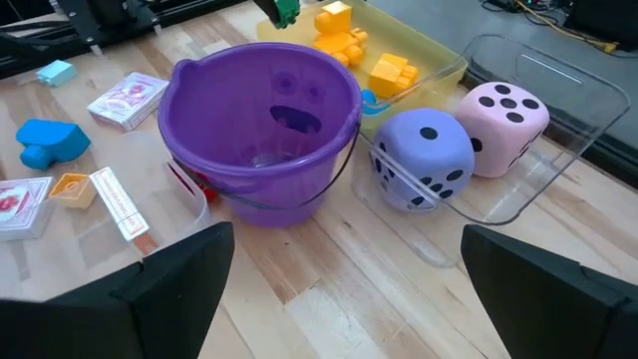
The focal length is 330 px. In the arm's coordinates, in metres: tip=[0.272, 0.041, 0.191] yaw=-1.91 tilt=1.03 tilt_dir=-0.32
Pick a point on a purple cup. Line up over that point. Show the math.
Purple cup: pixel (260, 115)
Where the gripper would land: (336, 357)
Error right in the picture ≈ -0.081 m
Error up in the picture ≈ 0.230 m
Picture right, in the arm's axes = (cos(yaw), sin(yaw)) = (cos(-1.91), sin(-1.91)) = (-0.333, -0.943)
Picture up, in the arm's axes = (-sin(yaw), cos(yaw)) = (0.943, -0.333)
Move = error right × picture right + error up × picture up = -0.081 × (-0.333, -0.943) + 0.230 × (0.943, -0.333) = (0.244, 0.000) m
New position = tip + move = (0.272, 0.041) + (0.244, 0.000) = (0.516, 0.041) m
Distance to move = √(0.244² + 0.000²) = 0.244 m
Lined up to begin with (within 0.02 m)? 0.244 ≥ 0.02, so no
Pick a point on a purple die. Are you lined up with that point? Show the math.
Purple die: pixel (422, 138)
Where the gripper would land: (336, 357)
Error right in the picture ≈ 0.084 m
Error up in the picture ≈ 0.173 m
Picture right, in the arm's axes = (cos(yaw), sin(yaw)) = (cos(-1.91), sin(-1.91)) = (-0.333, -0.943)
Picture up, in the arm's axes = (-sin(yaw), cos(yaw)) = (0.943, -0.333)
Move = error right × picture right + error up × picture up = 0.084 × (-0.333, -0.943) + 0.173 × (0.943, -0.333) = (0.135, -0.137) m
New position = tip + move = (0.272, 0.041) + (0.135, -0.137) = (0.407, -0.096) m
Distance to move = √(0.135² + (-0.137)²) = 0.192 m
Lined up (within 0.02 m)? 0.192 ≥ 0.02, so no
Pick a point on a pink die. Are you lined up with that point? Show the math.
Pink die: pixel (501, 116)
Where the gripper would land: (336, 357)
Error right in the picture ≈ 0.174 m
Error up in the picture ≈ 0.208 m
Picture right, in the arm's axes = (cos(yaw), sin(yaw)) = (cos(-1.91), sin(-1.91)) = (-0.333, -0.943)
Picture up, in the arm's axes = (-sin(yaw), cos(yaw)) = (0.943, -0.333)
Move = error right × picture right + error up × picture up = 0.174 × (-0.333, -0.943) + 0.208 × (0.943, -0.333) = (0.138, -0.233) m
New position = tip + move = (0.272, 0.041) + (0.138, -0.233) = (0.410, -0.192) m
Distance to move = √(0.138² + (-0.233)²) = 0.271 m
Lined up (within 0.02 m)? 0.271 ≥ 0.02, so no
